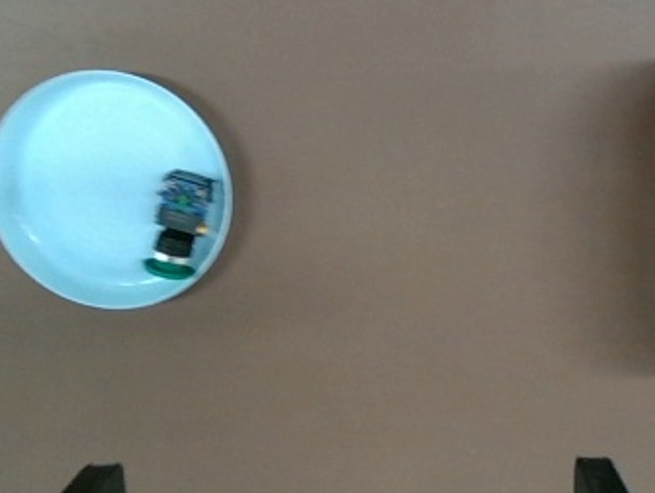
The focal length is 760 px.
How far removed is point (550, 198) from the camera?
576 mm

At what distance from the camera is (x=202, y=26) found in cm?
56.7

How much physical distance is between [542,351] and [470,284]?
8.3 cm

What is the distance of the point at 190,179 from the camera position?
58.4cm

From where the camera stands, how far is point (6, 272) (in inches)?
25.18

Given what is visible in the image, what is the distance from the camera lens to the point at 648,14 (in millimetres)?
530

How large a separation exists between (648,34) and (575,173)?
0.383 ft

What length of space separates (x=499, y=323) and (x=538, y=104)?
0.179 m

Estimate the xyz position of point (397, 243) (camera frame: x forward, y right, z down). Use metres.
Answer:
(0.599, 0.057, -0.003)

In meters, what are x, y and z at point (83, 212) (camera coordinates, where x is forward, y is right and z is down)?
(0.616, -0.190, -0.028)

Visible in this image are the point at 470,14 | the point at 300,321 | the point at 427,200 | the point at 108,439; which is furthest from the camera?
the point at 108,439

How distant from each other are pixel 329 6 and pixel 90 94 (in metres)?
0.193

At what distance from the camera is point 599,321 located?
1.969 ft

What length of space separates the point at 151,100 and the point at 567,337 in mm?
377

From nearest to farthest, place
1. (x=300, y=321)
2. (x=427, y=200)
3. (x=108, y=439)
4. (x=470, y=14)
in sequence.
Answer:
1. (x=470, y=14)
2. (x=427, y=200)
3. (x=300, y=321)
4. (x=108, y=439)

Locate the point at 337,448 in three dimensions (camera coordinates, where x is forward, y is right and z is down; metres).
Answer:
(0.655, 0.010, 0.170)

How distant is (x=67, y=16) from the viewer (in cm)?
57.6

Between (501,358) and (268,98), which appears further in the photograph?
(501,358)

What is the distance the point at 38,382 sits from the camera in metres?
0.664

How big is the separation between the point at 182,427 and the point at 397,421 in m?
0.181

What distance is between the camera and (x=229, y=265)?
0.618 m

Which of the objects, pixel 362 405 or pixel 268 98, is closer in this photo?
pixel 268 98

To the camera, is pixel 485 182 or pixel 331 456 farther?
pixel 331 456
